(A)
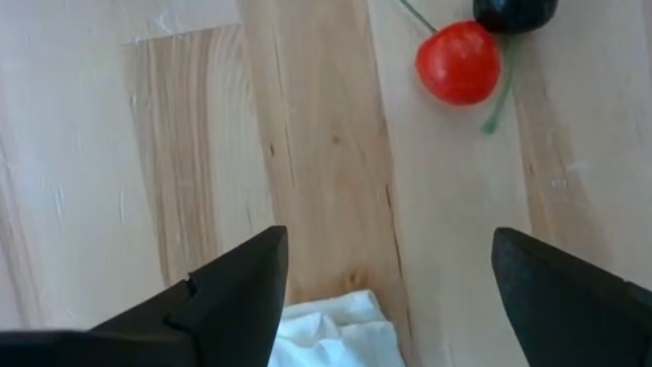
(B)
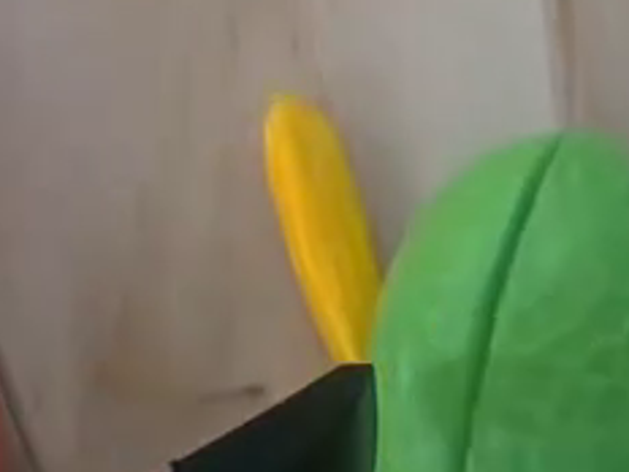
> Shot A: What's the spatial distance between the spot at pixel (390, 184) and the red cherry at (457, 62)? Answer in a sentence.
Between the spot at pixel (390, 184) and the red cherry at (457, 62), the distance is 4.6 cm.
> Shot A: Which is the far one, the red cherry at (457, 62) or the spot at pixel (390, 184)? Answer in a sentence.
Between the red cherry at (457, 62) and the spot at pixel (390, 184), the greater distance from the camera belongs to the spot at pixel (390, 184).
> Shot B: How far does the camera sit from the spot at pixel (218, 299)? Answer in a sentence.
The spot at pixel (218, 299) lies at roughly 16.5 cm from the camera.
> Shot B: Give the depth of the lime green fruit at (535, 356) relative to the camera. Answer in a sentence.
From where the picture was taken, the lime green fruit at (535, 356) is about 11.3 cm away.
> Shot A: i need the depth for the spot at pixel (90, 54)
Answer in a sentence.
The camera sees the spot at pixel (90, 54) at a depth of 15.1 cm.
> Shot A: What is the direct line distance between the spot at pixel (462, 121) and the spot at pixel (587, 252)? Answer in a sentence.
distance from the spot at pixel (462, 121) to the spot at pixel (587, 252) is roughly 6.4 cm
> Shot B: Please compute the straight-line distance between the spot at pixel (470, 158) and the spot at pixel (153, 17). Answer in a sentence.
The straight-line distance between the spot at pixel (470, 158) and the spot at pixel (153, 17) is 6.4 cm.
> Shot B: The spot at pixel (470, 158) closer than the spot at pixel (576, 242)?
No
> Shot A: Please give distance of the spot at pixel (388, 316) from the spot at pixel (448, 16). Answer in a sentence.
Between the spot at pixel (388, 316) and the spot at pixel (448, 16), the distance is 10.5 cm.
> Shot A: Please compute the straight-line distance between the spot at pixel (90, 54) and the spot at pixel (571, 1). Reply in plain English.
Straight-line distance, the spot at pixel (90, 54) to the spot at pixel (571, 1): 16.5 cm.
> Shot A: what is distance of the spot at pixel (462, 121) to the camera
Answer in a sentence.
Seen from the camera, the spot at pixel (462, 121) lies at a depth of 14.1 cm.
